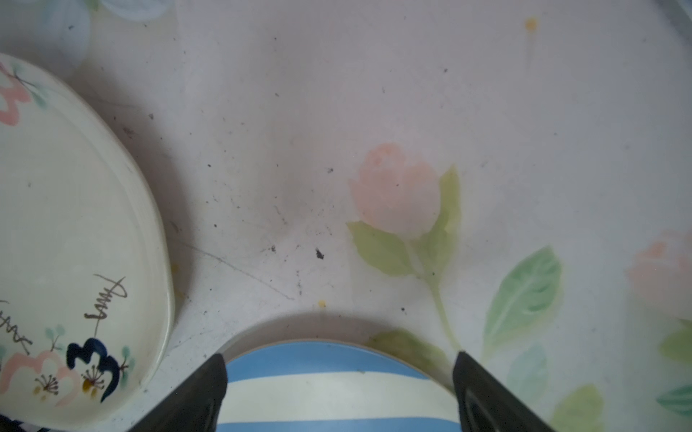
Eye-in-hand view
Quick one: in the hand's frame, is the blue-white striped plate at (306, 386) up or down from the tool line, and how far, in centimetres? 5.6 down
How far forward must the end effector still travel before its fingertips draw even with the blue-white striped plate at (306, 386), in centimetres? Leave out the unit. 2.9
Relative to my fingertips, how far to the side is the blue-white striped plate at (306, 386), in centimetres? 1.8 left
